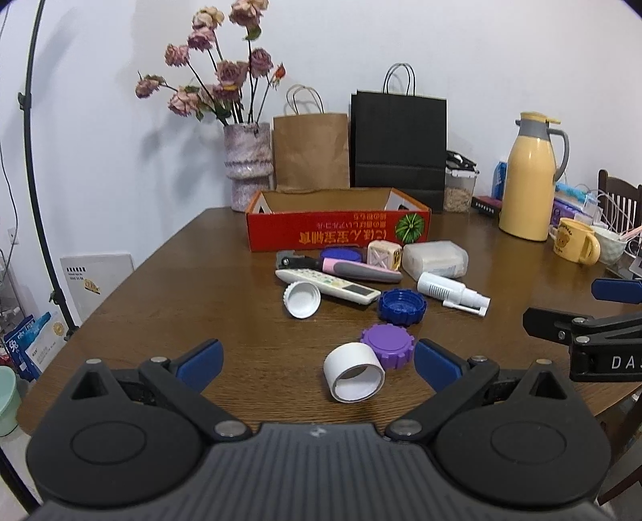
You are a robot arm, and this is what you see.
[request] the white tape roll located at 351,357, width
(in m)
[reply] 0.042 m
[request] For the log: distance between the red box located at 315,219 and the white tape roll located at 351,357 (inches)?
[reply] 12.6 in
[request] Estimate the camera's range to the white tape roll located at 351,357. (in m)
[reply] 0.217 m
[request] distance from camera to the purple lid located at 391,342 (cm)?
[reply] 26.7 cm
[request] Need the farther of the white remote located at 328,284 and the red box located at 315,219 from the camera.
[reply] the red box
